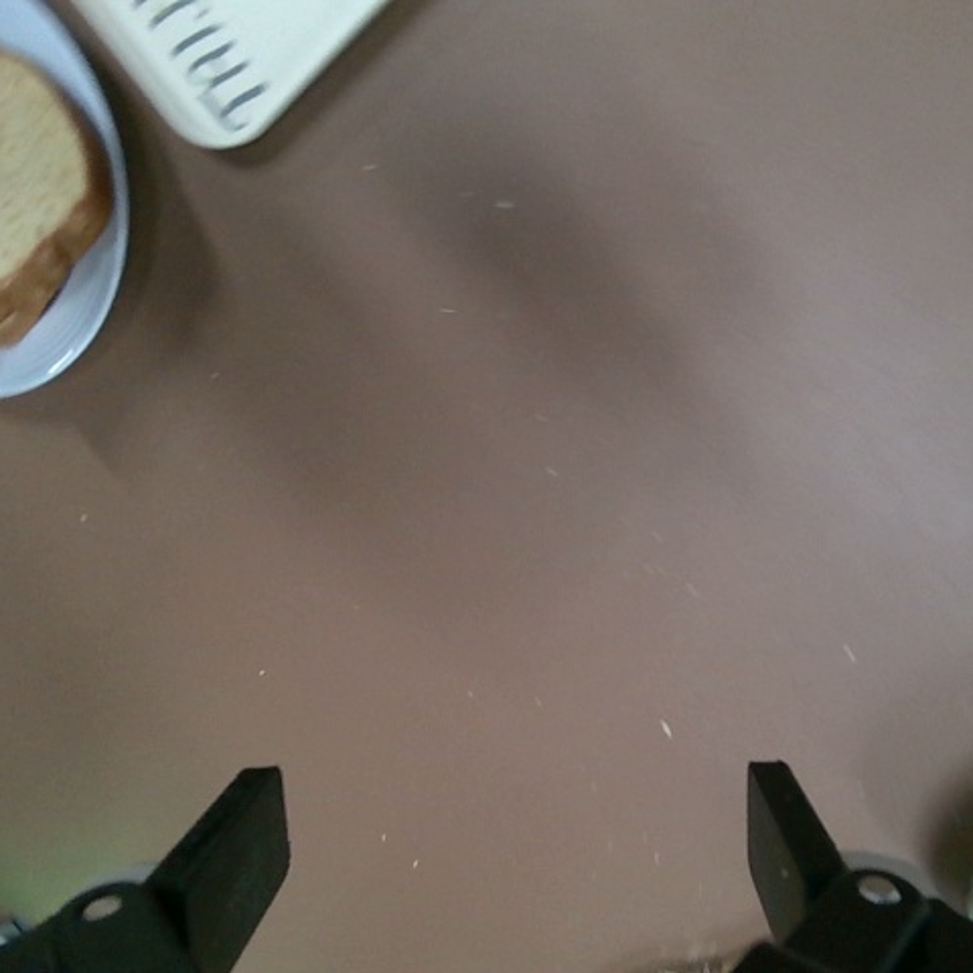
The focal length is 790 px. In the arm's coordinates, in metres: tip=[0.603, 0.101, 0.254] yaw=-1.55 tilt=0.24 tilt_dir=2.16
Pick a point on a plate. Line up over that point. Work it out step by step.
Plate: pixel (59, 345)
Where the gripper would land: (644, 486)
Gap right in the picture ~ -0.308 m
Gap up in the picture ~ 0.074 m
Picture right, in the arm's axes = (cos(yaw), sin(yaw)) = (cos(-1.55), sin(-1.55)) = (0.021, -1.000)
Picture up, in the arm's axes = (-sin(yaw), cos(yaw)) = (1.000, 0.021)
Move = gap right * picture right + gap up * picture up = -0.308 * (0.021, -1.000) + 0.074 * (1.000, 0.021) = (0.068, 0.310) m
Target = tip + move = (0.603, 0.101) + (0.068, 0.310) = (0.671, 0.411) m
Length of the move = sqrt(0.068**2 + 0.310**2) = 0.317 m
Lined up before moving (within 0.02 m)? 0.317 >= 0.02, so no
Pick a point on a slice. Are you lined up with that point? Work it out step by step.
Slice: pixel (13, 173)
Where the gripper would land: (644, 486)
Gap right in the picture ~ -0.284 m
Gap up in the picture ~ 0.154 m
Picture right, in the arm's axes = (cos(yaw), sin(yaw)) = (cos(-1.55), sin(-1.55)) = (0.021, -1.000)
Picture up, in the arm's axes = (-sin(yaw), cos(yaw)) = (1.000, 0.021)
Move = gap right * picture right + gap up * picture up = -0.284 * (0.021, -1.000) + 0.154 * (1.000, 0.021) = (0.148, 0.287) m
Target = tip + move = (0.603, 0.101) + (0.148, 0.287) = (0.751, 0.388) m
Length of the move = sqrt(0.148**2 + 0.287**2) = 0.323 m
Lined up (within 0.02 m)? 0.323 >= 0.02, so no
